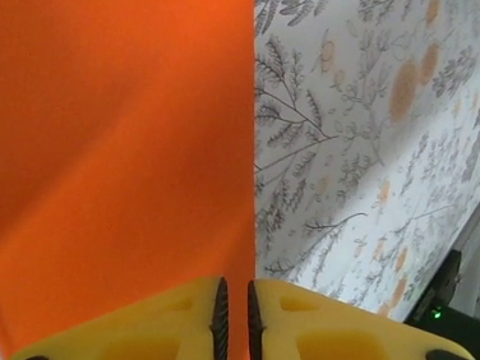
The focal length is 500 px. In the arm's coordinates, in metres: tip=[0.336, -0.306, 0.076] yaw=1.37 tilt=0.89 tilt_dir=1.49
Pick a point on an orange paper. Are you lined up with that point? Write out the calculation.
Orange paper: at (75, 84)
Where the gripper would land if lowered straight down: (99, 224)
Gap right in the picture ≈ -0.002 m
Gap up in the picture ≈ 0.035 m
Picture right, in the arm's axes = (cos(yaw), sin(yaw)) = (cos(1.37), sin(1.37)) = (0.199, 0.980)
Picture up, in the arm's axes = (-sin(yaw), cos(yaw)) = (-0.980, 0.199)
Move = gap right * picture right + gap up * picture up = -0.002 * (0.199, 0.980) + 0.035 * (-0.980, 0.199) = (-0.035, 0.005) m
Goal = tip + move = (0.336, -0.306) + (-0.035, 0.005) = (0.301, -0.301) m
Length of the move = sqrt((-0.035)^2 + 0.005^2) = 0.035 m
Lined up (within 0.02 m)? 0.035 >= 0.02, so no
